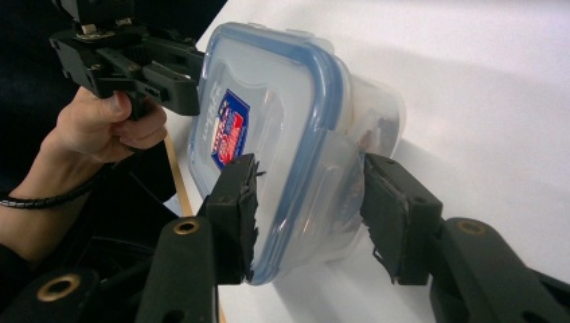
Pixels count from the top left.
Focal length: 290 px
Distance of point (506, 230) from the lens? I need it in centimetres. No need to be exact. around 10 cm
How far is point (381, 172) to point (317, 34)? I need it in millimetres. around 179 mm
